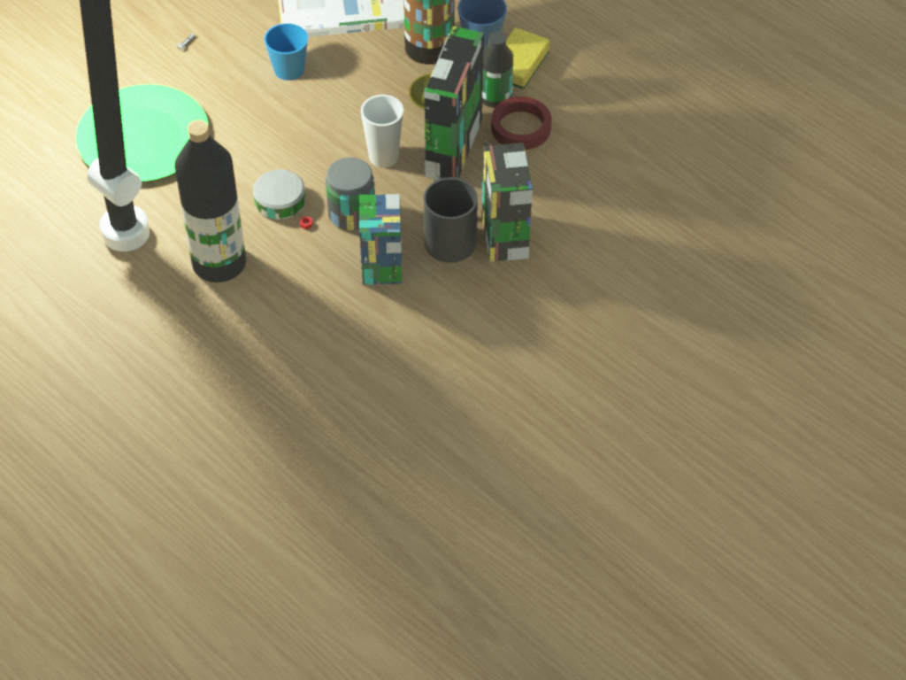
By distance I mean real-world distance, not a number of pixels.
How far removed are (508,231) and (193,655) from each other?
32.77 inches

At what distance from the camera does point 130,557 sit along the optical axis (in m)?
2.584

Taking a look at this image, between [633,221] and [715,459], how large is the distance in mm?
471

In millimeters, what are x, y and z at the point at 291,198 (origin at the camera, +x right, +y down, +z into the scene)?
(-262, -229, 2941)

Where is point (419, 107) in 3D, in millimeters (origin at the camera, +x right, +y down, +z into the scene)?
(-57, -396, 3089)

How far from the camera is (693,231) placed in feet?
9.673

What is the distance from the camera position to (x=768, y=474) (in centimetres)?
267.1

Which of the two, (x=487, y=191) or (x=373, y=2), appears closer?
(x=487, y=191)

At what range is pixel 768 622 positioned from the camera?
252.6 cm

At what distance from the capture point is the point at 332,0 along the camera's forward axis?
10.642 ft

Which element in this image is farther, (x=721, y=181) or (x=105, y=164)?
(x=721, y=181)

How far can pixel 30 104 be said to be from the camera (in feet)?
10.211

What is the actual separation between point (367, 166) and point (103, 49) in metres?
0.489

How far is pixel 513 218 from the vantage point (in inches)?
111.33

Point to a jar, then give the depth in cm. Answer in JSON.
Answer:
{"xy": [348, 190], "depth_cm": 286.9}

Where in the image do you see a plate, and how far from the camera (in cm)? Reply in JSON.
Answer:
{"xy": [147, 128], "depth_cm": 307.4}

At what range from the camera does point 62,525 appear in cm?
261.4

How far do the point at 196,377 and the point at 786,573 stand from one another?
929 mm
